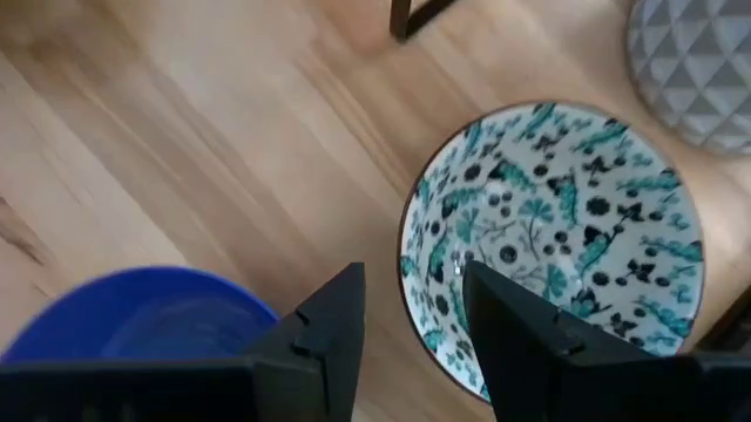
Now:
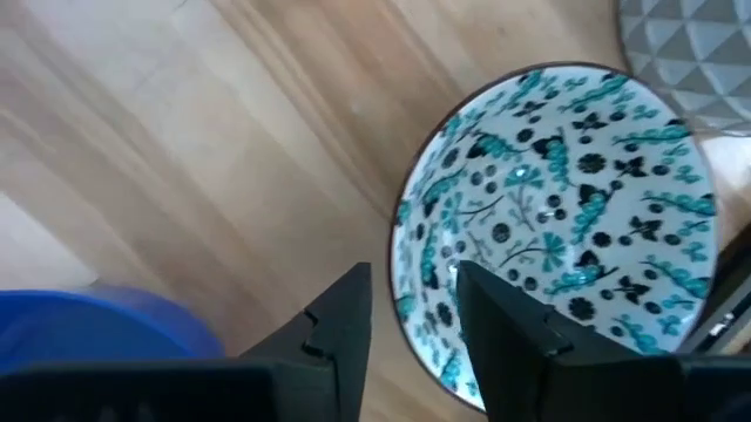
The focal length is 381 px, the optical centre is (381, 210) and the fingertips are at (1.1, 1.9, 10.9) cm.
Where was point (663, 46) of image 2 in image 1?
[669, 78]
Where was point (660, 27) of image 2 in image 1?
[664, 63]
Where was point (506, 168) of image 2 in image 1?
[521, 197]
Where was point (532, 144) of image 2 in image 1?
[546, 181]
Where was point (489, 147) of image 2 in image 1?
[509, 173]
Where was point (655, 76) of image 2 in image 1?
[666, 106]
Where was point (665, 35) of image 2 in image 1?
[670, 69]
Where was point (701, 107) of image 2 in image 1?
[714, 127]
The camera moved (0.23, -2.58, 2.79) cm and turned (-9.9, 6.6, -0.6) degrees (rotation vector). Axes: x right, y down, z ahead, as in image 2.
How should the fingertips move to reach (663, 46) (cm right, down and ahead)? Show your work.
Same point in image 1: (669, 78)
Lens distortion: small
With the camera's turn undone = (669, 78) rotated by (9.9, -6.6, 0.6) degrees = (625, 16)
Shift in x = 625 - 663 = -38 px
Pixels from centre = 625 - 381 = 244 px
Depth = (focal length * move right - pixels from centre * move ahead) / shift = (381 * 0.23 - 244 * 2.79) / (-38) = (87.63 - 680.76) / (-38) = -593.13 / (-38) = 15.6 cm
Right of the camera ~ 11.7 cm
Down from the camera ~ -6.8 cm
Offset = (right, down, depth) - fingertips = (11.7, -6.8, 15.6) - (1.1, 1.9, 10.9) = (10.6, -8.7, 4.7) cm
Between the fingers? no
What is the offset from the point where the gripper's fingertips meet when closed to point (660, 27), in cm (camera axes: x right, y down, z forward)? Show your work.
Same point in image 1: (664, 63)
Lens distortion: small
With the camera's turn undone = (664, 63) rotated by (9.9, -6.6, 0.6) degrees = (622, -1)
Shift in x = 622 - 660 = -38 px
Pixels from centre = 622 - 381 = 241 px
Depth = (focal length * move right - pixels from centre * move ahead) / shift = (381 * 0.23 - 241 * 2.79) / (-38) = (87.63 - 672.39) / (-38) = -584.76 / (-38) = 15.4 cm
Right of the camera ~ 11.4 cm
Down from the camera ~ -7.5 cm
Offset = (right, down, depth) - fingertips = (11.4, -7.5, 15.4) - (1.1, 1.9, 10.9) = (10.3, -9.4, 4.5) cm
Between the fingers? no
